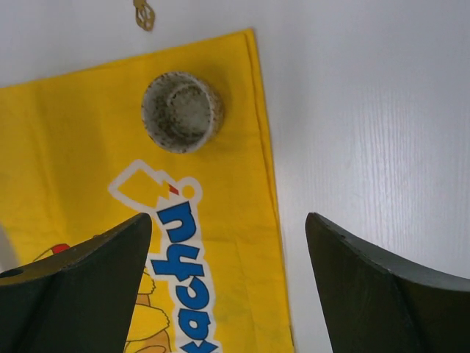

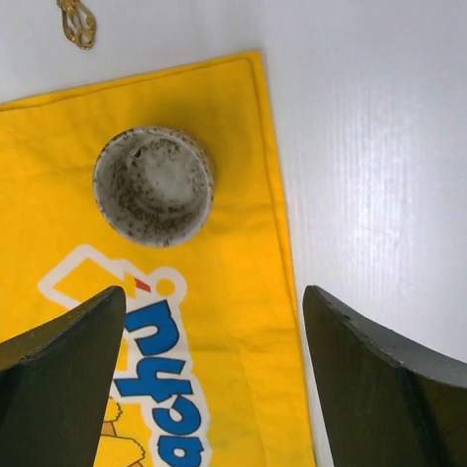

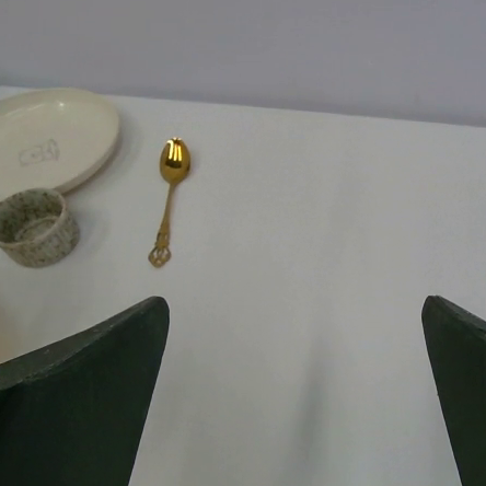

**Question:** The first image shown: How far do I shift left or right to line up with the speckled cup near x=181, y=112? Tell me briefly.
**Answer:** Roughly 49 mm to the left for the speckled cup near x=181, y=112.

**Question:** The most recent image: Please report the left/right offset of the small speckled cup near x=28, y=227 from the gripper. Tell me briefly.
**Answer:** Roughly 274 mm to the left for the small speckled cup near x=28, y=227.

